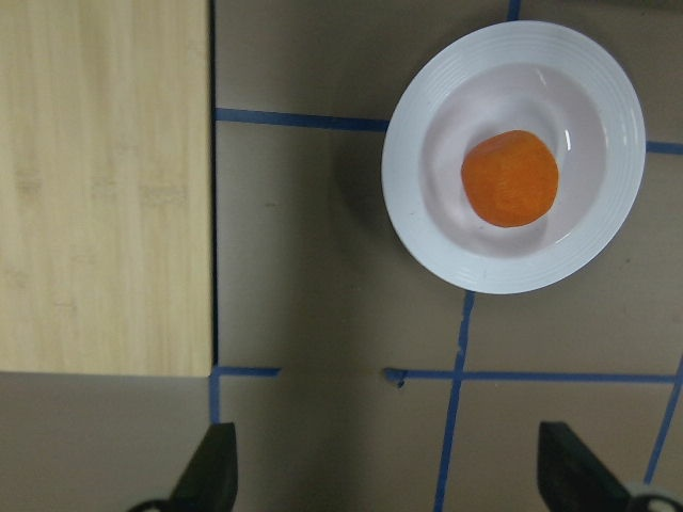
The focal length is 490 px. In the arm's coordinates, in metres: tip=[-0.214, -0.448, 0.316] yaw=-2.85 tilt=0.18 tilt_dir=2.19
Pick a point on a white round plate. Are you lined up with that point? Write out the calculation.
White round plate: pixel (535, 77)
Spot straight below the gripper: (338, 228)
Gap right in the image ≈ 0.172 m
Gap up in the image ≈ 0.134 m
Image right, in the arm's axes = (cos(yaw), sin(yaw)) = (cos(-2.85), sin(-2.85)) = (-0.958, -0.287)
Image up, in the arm's axes = (-sin(yaw), cos(yaw)) = (0.287, -0.958)
Move = gap right · image right + gap up · image up = 0.172 · (-0.958, -0.287) + 0.134 · (0.287, -0.958) = (-0.126, -0.178) m
Goal = tip + move = (-0.214, -0.448) + (-0.126, -0.178) = (-0.340, -0.626) m
Distance to move = √((-0.126)² + (-0.178)²) = 0.218 m
Lined up (within 0.02 m)? 0.218 ≥ 0.02, so no
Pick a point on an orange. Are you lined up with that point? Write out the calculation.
Orange: pixel (510, 175)
Spot straight below the gripper: (338, 228)
Gap right in the image ≈ 0.140 m
Gap up in the image ≈ 0.054 m
Image right, in the arm's axes = (cos(yaw), sin(yaw)) = (cos(-2.85), sin(-2.85)) = (-0.958, -0.287)
Image up, in the arm's axes = (-sin(yaw), cos(yaw)) = (0.287, -0.958)
Move = gap right · image right + gap up · image up = 0.140 · (-0.958, -0.287) + 0.054 · (0.287, -0.958) = (-0.119, -0.092) m
Goal = tip + move = (-0.214, -0.448) + (-0.119, -0.092) = (-0.333, -0.540) m
Distance to move = √((-0.119)² + (-0.092)²) = 0.150 m
Lined up (within 0.02 m)? 0.150 ≥ 0.02, so no
